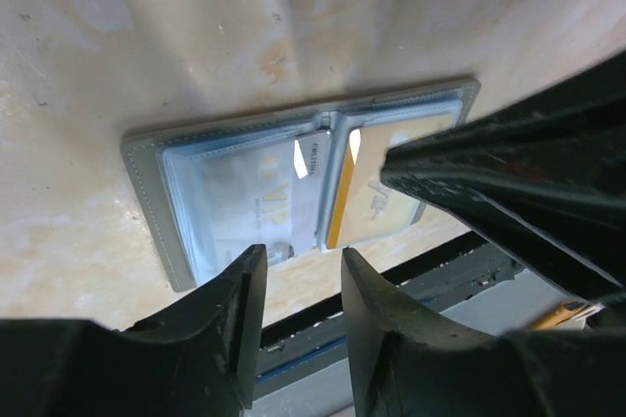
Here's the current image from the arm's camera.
<question>Which way, rightward or leftward in the camera's view, must the orange card at 366,195 be slid to knock into the pale card at 243,195? Format: JSON</question>
<answer>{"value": "leftward"}</answer>
<question>If the picture were rotated 90 degrees clockwise, would the orange card at 366,195 appear below or above the pale card at 243,195? Format: JSON</question>
<answer>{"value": "below"}</answer>
